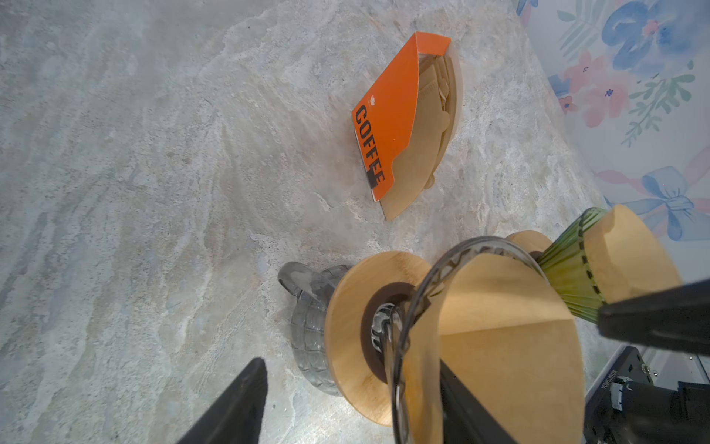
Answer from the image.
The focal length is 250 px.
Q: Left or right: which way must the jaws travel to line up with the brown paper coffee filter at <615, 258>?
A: right
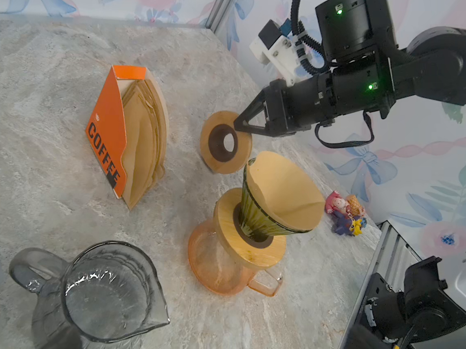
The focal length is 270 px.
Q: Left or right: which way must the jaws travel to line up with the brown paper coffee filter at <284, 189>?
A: right
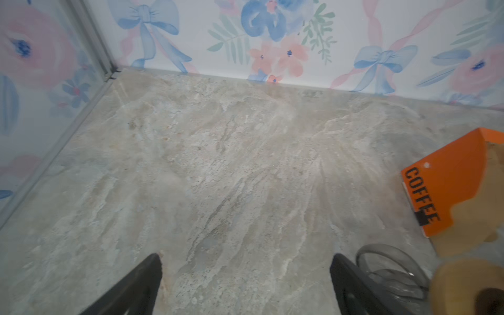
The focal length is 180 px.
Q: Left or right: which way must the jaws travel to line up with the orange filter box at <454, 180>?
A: right
